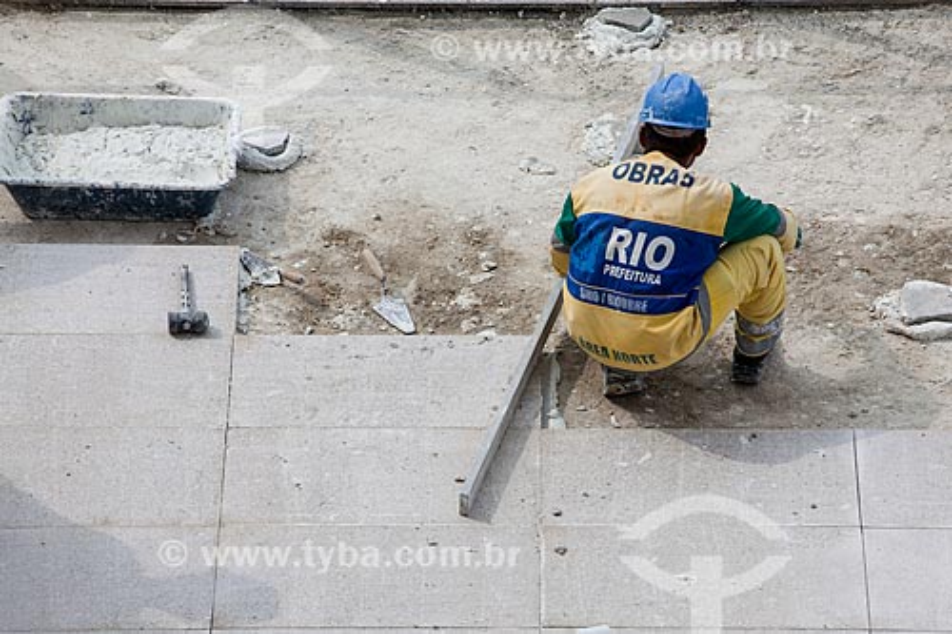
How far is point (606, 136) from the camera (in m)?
16.522
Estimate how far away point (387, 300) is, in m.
14.519
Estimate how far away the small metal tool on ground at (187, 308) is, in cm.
1377.9
